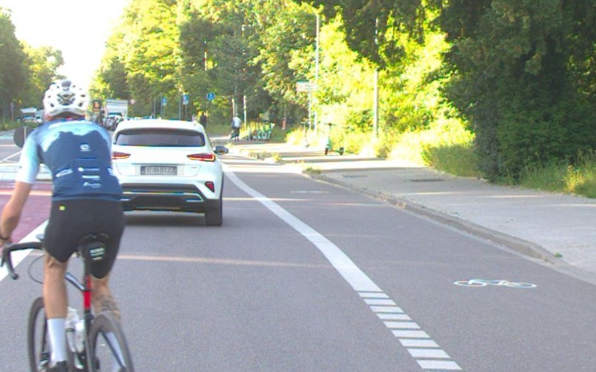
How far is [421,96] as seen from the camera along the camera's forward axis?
77849mm

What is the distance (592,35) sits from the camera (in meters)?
53.8

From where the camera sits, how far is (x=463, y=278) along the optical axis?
22.8 m

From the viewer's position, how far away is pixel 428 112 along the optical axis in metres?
77.6

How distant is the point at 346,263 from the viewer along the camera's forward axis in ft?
80.9

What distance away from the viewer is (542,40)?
1738 inches

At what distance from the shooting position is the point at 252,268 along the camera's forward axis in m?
23.3

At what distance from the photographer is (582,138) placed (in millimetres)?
47101

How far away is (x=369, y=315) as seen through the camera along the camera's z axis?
60.1 feet
